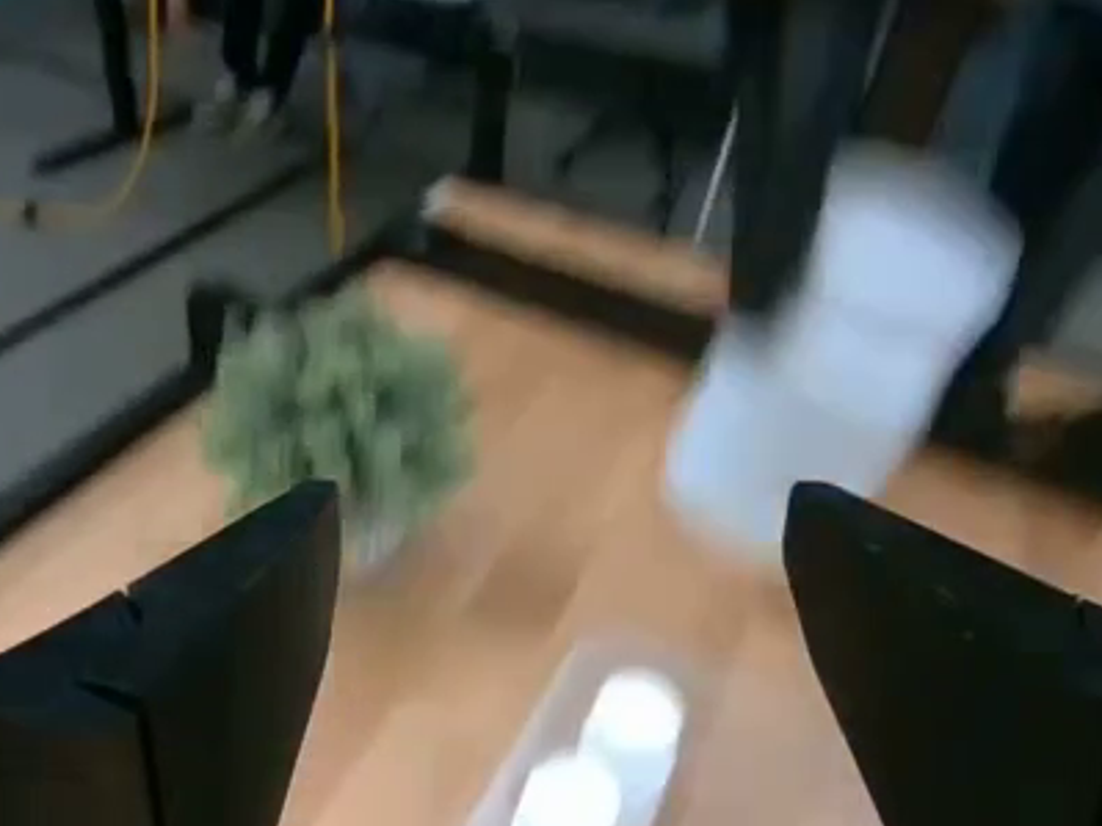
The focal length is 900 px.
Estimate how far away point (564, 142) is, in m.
3.49
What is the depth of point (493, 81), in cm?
251.5
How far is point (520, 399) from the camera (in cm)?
66.4
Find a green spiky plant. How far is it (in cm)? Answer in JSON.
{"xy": [338, 393], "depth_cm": 44.8}
